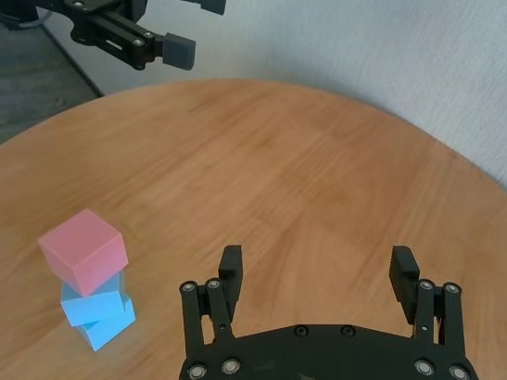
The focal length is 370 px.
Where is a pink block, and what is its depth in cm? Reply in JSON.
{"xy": [83, 250], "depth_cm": 19.2}
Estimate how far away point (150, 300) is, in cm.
27.1
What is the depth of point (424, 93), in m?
0.495
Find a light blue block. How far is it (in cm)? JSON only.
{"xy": [104, 305], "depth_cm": 21.3}
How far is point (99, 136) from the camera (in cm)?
39.0
